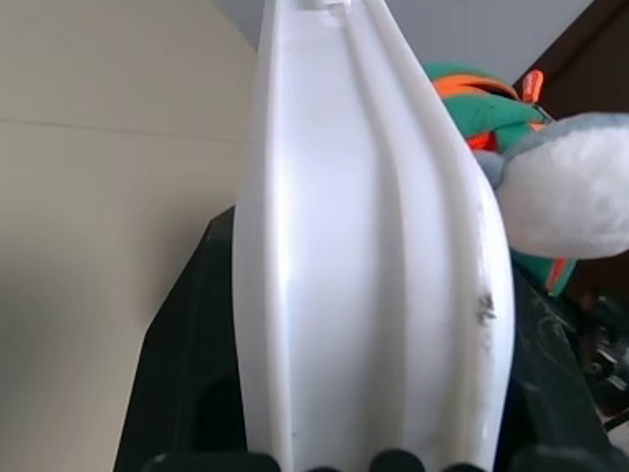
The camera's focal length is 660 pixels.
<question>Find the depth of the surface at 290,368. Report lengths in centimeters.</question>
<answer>Close to 7.7 centimeters.</answer>
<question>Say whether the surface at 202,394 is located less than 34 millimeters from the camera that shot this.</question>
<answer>nope</answer>
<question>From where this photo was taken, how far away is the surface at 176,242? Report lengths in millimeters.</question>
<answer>Estimated at 497 millimeters.</answer>
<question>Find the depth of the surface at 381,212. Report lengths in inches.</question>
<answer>Somewhere near 3.2 inches.</answer>
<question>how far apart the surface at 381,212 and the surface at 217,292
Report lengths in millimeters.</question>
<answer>Roughly 26 millimeters in a straight line.</answer>
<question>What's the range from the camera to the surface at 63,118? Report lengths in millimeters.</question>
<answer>497 millimeters or so.</answer>
